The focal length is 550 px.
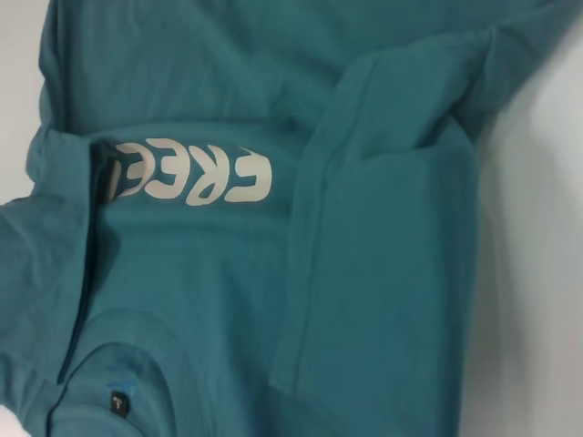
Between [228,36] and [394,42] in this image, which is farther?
[228,36]

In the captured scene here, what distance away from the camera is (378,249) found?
27.6 cm

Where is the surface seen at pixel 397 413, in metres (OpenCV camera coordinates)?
(0.046, 0.088, 0.254)

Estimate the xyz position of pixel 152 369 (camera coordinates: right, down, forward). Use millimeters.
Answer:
(-95, 97, 363)

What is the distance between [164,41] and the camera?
44.8 cm

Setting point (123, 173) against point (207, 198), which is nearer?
point (207, 198)

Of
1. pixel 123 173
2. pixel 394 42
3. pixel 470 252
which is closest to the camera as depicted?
pixel 470 252

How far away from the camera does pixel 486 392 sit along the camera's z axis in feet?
0.80

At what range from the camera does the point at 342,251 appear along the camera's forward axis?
290mm

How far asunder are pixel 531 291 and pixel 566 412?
0.164ft

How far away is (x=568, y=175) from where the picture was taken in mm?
241

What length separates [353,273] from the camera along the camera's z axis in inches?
11.15

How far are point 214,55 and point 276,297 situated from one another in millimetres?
192

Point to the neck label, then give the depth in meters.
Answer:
[117,401], 0.377 meters

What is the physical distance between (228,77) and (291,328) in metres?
0.18

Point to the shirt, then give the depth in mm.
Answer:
(219, 82), 392 mm

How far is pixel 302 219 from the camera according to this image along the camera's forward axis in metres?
0.31

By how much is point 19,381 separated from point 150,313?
150 millimetres

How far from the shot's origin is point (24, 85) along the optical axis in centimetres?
60.9
